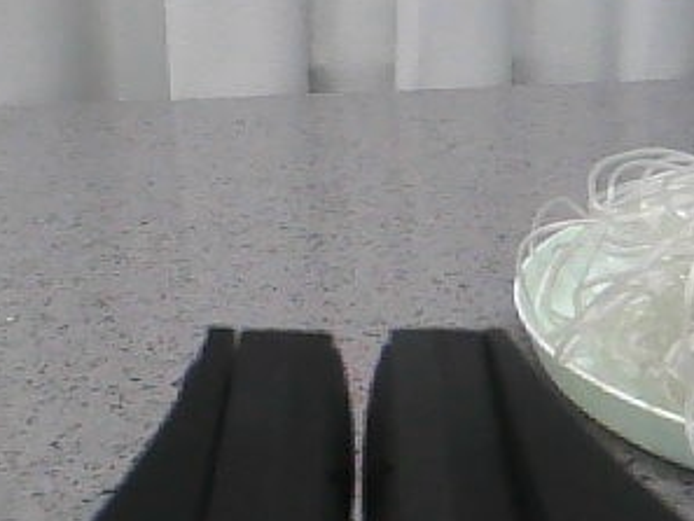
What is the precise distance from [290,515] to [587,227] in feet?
0.999

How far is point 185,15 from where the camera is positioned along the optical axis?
69.7cm

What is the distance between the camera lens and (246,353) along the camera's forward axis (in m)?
0.109

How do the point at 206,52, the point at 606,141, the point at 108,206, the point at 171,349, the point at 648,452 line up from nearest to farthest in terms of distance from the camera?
the point at 648,452, the point at 171,349, the point at 108,206, the point at 606,141, the point at 206,52

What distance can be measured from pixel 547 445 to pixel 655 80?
661mm

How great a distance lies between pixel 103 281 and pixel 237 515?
0.373m

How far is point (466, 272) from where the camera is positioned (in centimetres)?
43.9

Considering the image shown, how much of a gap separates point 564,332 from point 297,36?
0.418 meters

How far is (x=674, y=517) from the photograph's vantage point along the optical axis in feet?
0.271

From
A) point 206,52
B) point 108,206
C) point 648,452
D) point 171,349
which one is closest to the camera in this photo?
point 648,452

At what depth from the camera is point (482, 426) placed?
0.101 meters

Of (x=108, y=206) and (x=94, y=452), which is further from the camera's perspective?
(x=108, y=206)

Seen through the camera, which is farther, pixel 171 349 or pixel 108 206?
pixel 108 206

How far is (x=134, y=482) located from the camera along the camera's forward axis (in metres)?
0.089

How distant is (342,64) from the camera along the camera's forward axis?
74.3 cm

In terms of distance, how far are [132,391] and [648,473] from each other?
0.518 feet

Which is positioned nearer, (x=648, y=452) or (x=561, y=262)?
(x=648, y=452)

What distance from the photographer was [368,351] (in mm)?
381

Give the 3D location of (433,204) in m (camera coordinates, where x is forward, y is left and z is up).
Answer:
(0.515, -0.039, 0.025)

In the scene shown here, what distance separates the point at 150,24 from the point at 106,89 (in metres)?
0.057

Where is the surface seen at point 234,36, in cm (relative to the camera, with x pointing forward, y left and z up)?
(70.7, 7.0, 14.0)

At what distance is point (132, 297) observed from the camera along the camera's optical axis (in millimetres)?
434

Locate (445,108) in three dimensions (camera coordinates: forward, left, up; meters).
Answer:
(0.673, -0.058, 0.090)
